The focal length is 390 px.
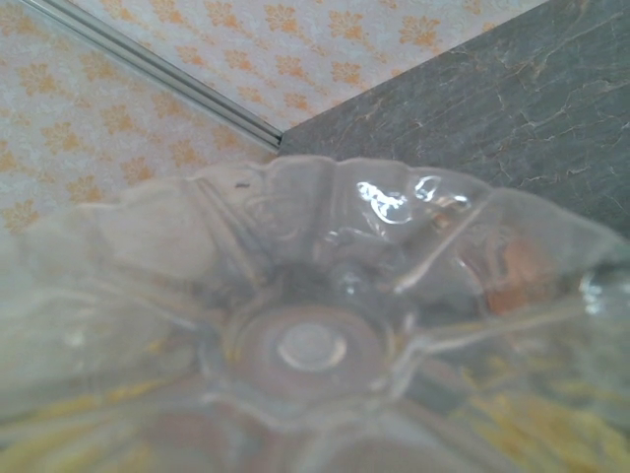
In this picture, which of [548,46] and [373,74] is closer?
[548,46]

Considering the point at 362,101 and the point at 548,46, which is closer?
the point at 548,46

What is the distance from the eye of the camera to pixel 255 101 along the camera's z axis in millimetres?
747

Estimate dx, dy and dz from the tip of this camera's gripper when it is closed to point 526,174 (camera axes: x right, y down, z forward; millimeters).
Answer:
(180, -86, 240)

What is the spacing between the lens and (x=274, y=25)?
539 mm

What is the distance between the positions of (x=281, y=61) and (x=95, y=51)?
1.075 feet

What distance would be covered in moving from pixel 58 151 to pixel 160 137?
0.17 meters

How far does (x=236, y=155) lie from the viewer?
80.4 cm

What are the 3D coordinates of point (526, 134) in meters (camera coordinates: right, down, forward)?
(0.189, -0.090, 0.348)

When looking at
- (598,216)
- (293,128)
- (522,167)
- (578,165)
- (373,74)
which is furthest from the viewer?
(293,128)

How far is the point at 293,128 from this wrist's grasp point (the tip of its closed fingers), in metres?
0.71

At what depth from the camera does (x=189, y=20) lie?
58.1 centimetres

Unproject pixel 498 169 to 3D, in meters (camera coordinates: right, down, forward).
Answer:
(0.167, -0.059, 0.356)

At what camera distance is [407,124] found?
487mm

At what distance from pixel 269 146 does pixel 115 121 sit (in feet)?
0.99

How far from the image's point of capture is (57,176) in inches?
24.35

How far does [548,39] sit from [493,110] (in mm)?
78

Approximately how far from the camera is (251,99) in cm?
73.9

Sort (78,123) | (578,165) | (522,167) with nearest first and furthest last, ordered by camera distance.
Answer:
(578,165) → (522,167) → (78,123)

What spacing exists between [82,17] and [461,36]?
0.60 meters

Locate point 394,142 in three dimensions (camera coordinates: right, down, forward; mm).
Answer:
(97, -117, 494)

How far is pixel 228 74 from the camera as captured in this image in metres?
0.69

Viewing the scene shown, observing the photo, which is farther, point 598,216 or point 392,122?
point 392,122

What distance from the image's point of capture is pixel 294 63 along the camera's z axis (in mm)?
604

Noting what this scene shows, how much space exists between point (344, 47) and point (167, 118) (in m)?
0.37

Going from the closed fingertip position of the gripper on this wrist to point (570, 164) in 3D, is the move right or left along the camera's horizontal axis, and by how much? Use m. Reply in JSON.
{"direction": "right", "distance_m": 0.202}
